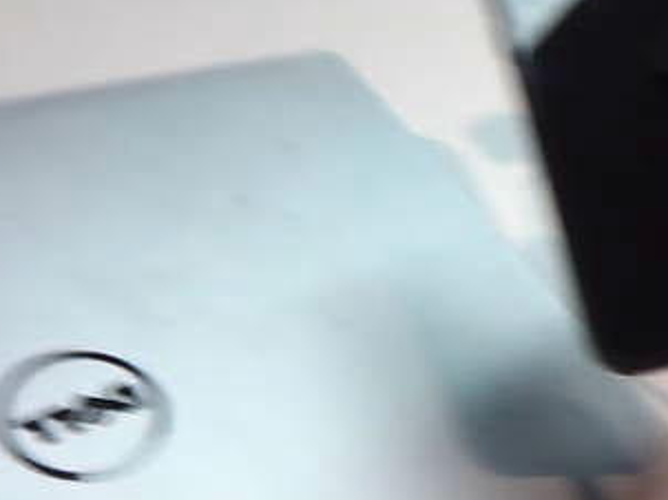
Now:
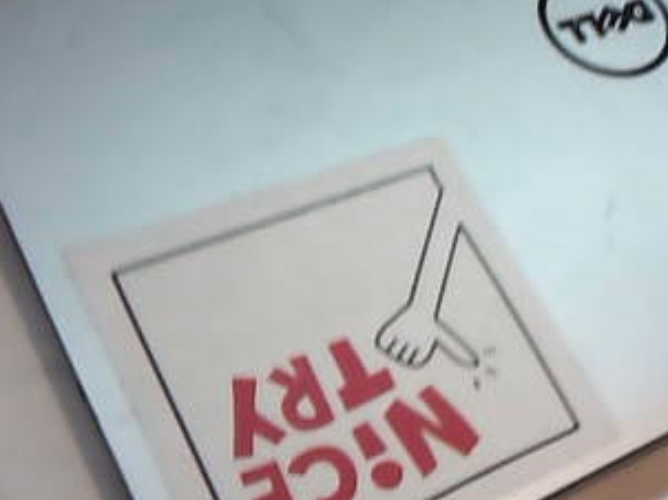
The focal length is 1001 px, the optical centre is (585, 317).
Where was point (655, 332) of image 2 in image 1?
out of view
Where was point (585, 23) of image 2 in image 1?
[48, 418]
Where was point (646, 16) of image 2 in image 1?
[131, 401]
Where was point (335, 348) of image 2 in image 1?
out of view
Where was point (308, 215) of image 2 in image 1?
out of view
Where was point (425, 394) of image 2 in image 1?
out of view
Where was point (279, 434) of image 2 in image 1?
out of view
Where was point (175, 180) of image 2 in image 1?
out of view
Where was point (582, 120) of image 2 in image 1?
out of view
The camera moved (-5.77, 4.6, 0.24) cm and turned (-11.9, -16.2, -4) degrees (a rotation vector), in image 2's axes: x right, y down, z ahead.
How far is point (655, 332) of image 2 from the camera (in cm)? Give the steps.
Match in image 1: out of view, so can't triangulate
Depth by eye ≈ 24.6 cm
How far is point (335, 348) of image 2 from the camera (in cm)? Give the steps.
Match in image 1: out of view, so can't triangulate
Depth by eye ≈ 22.3 cm
